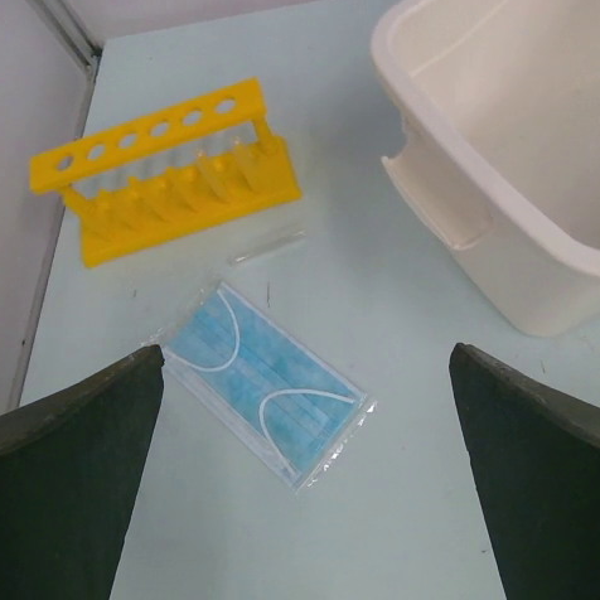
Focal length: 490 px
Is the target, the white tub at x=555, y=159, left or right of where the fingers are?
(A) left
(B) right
(B)
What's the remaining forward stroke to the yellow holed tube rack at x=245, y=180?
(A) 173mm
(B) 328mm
(B)
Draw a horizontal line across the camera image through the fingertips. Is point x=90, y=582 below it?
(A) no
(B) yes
(B)
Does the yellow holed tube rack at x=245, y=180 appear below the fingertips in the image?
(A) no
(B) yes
(A)
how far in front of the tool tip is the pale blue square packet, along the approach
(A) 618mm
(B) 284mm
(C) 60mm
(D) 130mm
(D)
